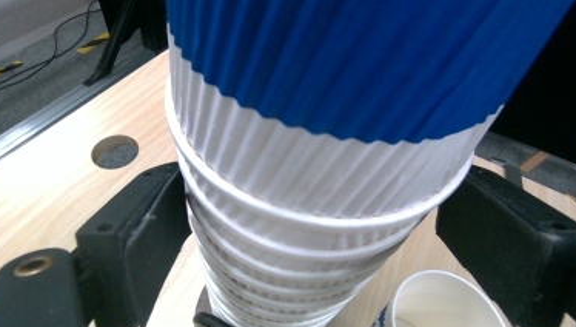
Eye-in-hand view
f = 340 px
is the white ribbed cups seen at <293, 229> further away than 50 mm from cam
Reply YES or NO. YES.
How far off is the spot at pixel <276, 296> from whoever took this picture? Maybe 90 mm.
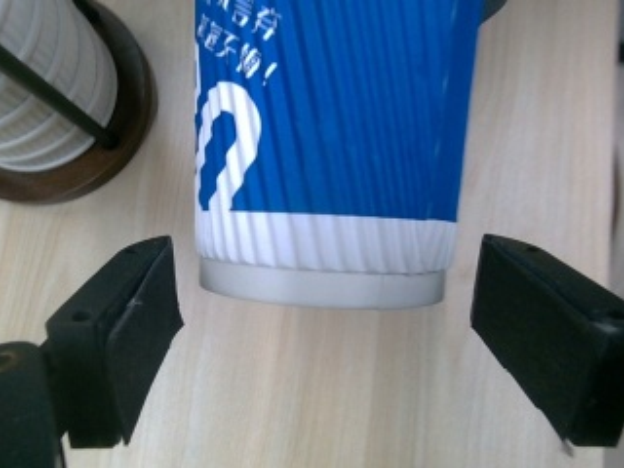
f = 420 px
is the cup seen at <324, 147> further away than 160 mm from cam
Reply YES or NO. NO.
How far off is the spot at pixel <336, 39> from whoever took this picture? Maybe 73 mm.
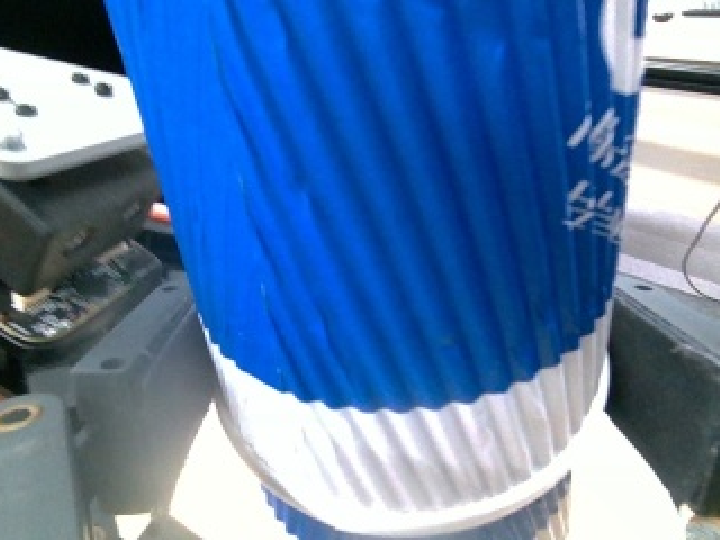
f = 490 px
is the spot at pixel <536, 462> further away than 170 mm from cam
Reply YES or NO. NO.
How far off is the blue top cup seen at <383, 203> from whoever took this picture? Maybe 51 mm.
